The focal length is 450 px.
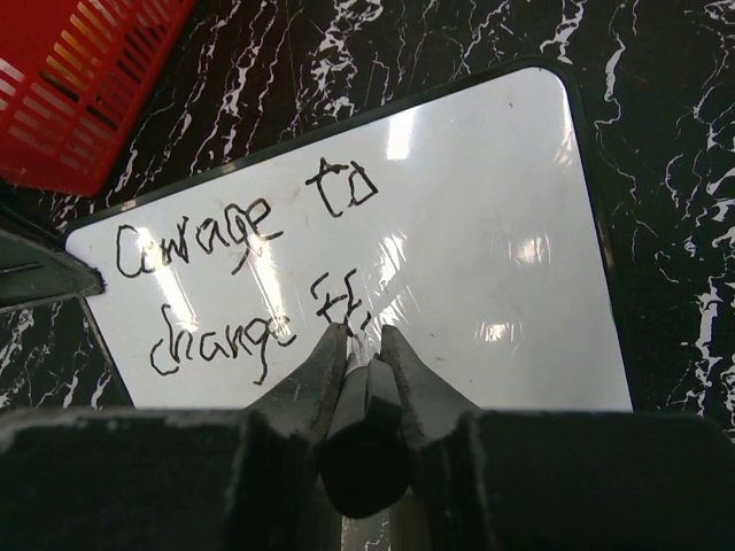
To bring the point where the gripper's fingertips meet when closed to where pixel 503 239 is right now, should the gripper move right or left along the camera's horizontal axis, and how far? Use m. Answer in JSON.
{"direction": "right", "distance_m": 0.064}

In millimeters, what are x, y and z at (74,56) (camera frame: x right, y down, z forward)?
(-283, -212, 421)

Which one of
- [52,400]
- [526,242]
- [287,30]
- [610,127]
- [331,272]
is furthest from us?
[287,30]

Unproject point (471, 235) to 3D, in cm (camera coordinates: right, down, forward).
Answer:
(4.7, -2.1, 21.5)

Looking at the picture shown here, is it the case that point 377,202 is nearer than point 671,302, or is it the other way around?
point 377,202

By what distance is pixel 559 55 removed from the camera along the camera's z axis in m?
0.358

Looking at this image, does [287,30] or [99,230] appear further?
[287,30]

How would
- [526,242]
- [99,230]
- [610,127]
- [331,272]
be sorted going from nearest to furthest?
[526,242] < [331,272] < [99,230] < [610,127]

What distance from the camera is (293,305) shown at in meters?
0.245

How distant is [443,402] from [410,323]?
0.463 ft

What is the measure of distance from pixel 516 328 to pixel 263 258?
136 mm

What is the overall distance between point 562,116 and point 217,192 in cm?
17.2

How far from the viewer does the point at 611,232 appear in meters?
0.299

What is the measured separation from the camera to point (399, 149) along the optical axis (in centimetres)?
21.3

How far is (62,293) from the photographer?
268mm

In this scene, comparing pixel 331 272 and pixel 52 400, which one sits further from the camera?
pixel 52 400

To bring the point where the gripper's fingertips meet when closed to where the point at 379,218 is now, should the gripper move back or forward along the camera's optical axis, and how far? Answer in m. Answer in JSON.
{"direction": "forward", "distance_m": 0.074}

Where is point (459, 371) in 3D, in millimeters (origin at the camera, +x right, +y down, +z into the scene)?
(46, 47, 234)

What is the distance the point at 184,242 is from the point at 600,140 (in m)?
0.291

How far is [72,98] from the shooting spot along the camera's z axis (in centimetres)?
42.9

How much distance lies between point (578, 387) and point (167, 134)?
46.7cm

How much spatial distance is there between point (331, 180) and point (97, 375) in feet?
1.050

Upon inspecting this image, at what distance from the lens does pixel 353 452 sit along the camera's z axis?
0.076 meters

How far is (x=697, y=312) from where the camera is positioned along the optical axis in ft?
0.875

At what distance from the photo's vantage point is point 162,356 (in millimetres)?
274

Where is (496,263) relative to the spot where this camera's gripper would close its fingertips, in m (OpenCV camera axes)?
(0.061, -0.028, 0.067)

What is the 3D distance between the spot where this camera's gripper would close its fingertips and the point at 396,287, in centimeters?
8.3
